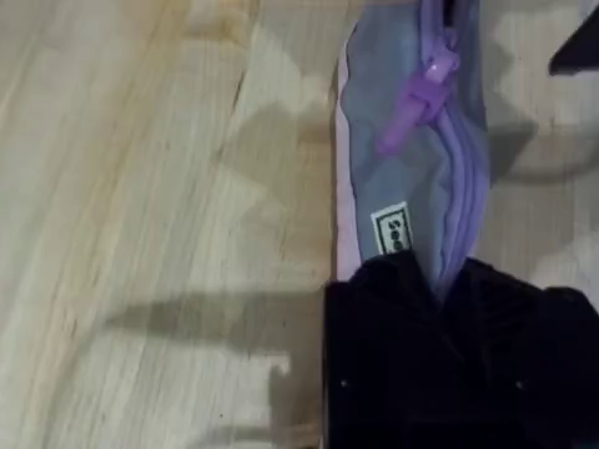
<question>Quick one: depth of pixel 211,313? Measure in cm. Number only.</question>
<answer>26.3</answer>
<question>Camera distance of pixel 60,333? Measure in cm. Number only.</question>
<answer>25.8</answer>
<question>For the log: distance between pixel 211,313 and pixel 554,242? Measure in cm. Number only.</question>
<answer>21.5</answer>
